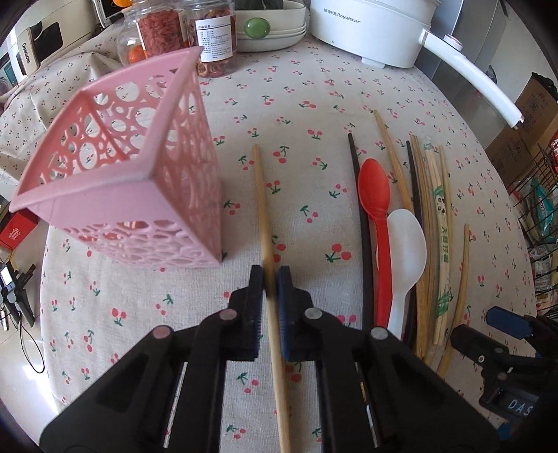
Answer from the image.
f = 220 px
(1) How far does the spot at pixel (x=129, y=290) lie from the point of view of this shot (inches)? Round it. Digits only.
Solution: 5
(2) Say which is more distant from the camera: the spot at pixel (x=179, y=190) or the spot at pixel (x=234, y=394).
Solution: spot at pixel (x=234, y=394)
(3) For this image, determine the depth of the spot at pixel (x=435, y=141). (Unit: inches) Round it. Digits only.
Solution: 7
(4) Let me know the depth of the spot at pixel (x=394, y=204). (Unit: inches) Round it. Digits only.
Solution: 6
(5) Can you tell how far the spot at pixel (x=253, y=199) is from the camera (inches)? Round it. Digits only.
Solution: 6
